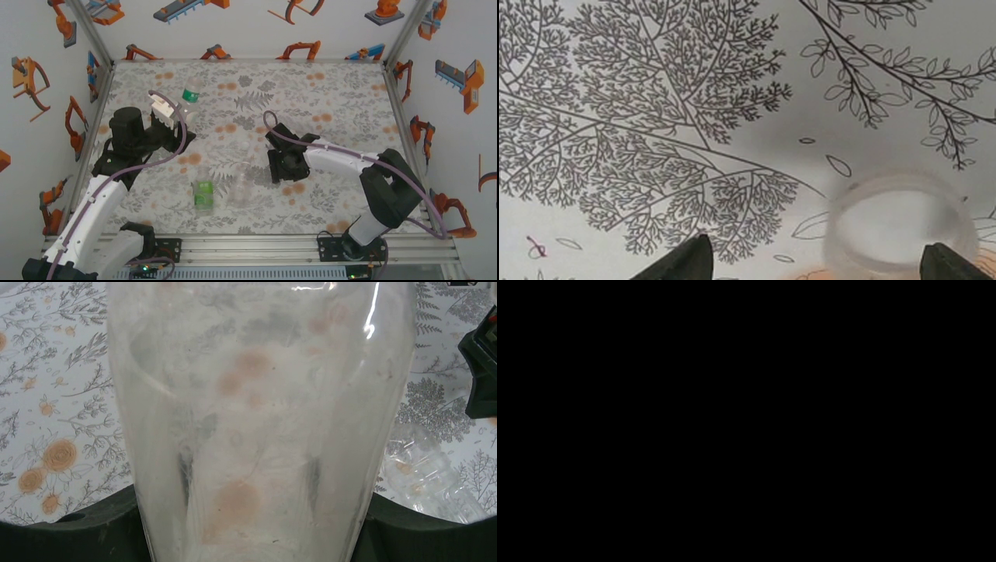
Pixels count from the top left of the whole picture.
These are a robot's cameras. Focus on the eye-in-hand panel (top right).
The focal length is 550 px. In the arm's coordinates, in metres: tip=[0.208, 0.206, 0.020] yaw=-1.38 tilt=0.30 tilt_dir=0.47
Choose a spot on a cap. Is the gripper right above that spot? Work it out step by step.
Cap: at (901, 230)
Going straight down, the gripper lands at: (819, 227)
Offset right in the picture ≈ 0.024 m
Offset up in the picture ≈ -0.001 m
Picture right, in the arm's axes = (cos(yaw), sin(yaw)) = (cos(-1.38), sin(-1.38)) = (0.190, -0.982)
Picture up, in the arm's axes = (-sin(yaw), cos(yaw)) = (0.982, 0.190)
Move = offset right × picture right + offset up × picture up = 0.024 × (0.190, -0.982) + (-0.001) × (0.982, 0.190) = (0.004, -0.024) m
New position = tip + move = (0.208, 0.206) + (0.004, -0.024) = (0.212, 0.182) m
Distance to move = √(0.004² + (-0.024)²) = 0.024 m
Lined up (within 0.02 m)? 0.024 ≥ 0.02, so no
